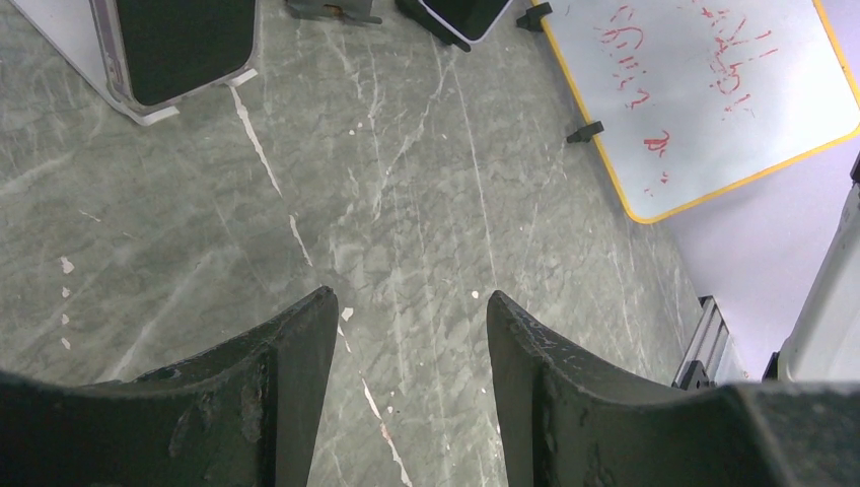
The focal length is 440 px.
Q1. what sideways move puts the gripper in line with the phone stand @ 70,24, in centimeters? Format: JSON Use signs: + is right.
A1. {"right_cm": -15.5}

